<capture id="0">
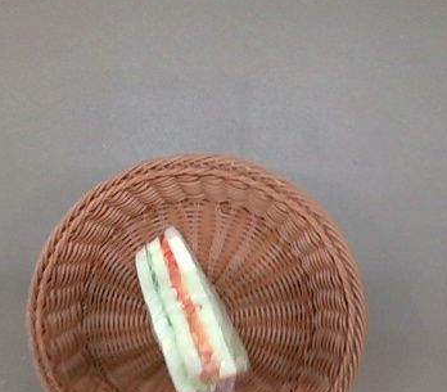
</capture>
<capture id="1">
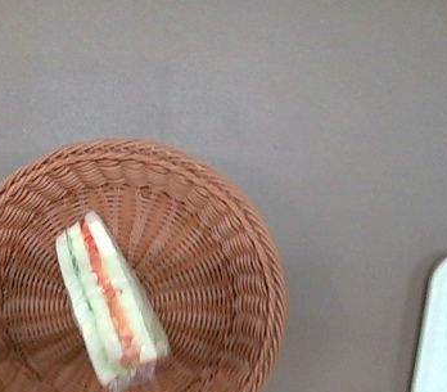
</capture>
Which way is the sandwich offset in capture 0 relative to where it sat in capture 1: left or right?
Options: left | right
right

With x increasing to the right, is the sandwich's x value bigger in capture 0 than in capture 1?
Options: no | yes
yes

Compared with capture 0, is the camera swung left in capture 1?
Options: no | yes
no

